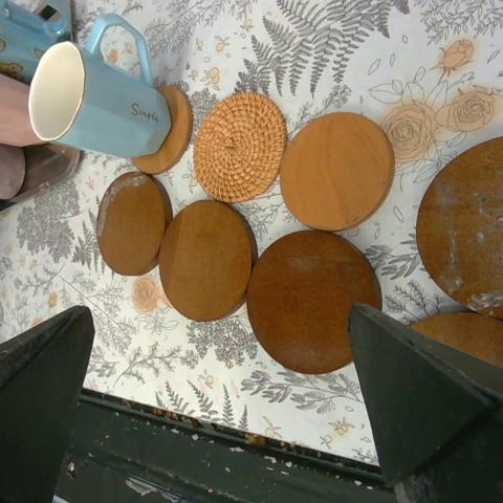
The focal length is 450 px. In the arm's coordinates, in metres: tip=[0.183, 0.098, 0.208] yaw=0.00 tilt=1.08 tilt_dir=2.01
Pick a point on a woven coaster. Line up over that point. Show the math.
Woven coaster: pixel (241, 136)
Spot straight below the gripper: (411, 294)
Gap right in the picture ≈ -0.138 m
Gap up in the picture ≈ 0.136 m
Picture right, in the arm's axes = (cos(yaw), sin(yaw)) = (cos(0.00), sin(0.00)) = (1.000, 0.000)
Picture up, in the arm's axes = (-sin(yaw), cos(yaw)) = (0.000, 1.000)
Move = gap right × picture right + gap up × picture up = -0.138 × (1.000, 0.000) + 0.136 × (0.000, 1.000) = (-0.138, 0.136) m
New position = tip + move = (0.183, 0.098) + (-0.138, 0.136) = (0.045, 0.234) m
Length of the move = √((-0.138)² + 0.136²) = 0.194 m
Lined up before the move (within 0.02 m)? 0.194 ≥ 0.02, so no
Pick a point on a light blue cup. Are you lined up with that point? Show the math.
Light blue cup: pixel (99, 109)
Spot straight below the gripper: (411, 294)
Gap right in the picture ≈ -0.208 m
Gap up in the picture ≈ 0.150 m
Picture right, in the arm's axes = (cos(yaw), sin(yaw)) = (cos(0.00), sin(0.00)) = (1.000, 0.000)
Picture up, in the arm's axes = (-sin(yaw), cos(yaw)) = (0.000, 1.000)
Move = gap right × picture right + gap up × picture up = -0.208 × (1.000, 0.000) + 0.150 × (0.000, 1.000) = (-0.208, 0.150) m
New position = tip + move = (0.183, 0.098) + (-0.208, 0.150) = (-0.025, 0.248) m
Length of the move = √((-0.208)² + 0.150²) = 0.256 m
Lined up (within 0.02 m)? 0.256 ≥ 0.02, so no
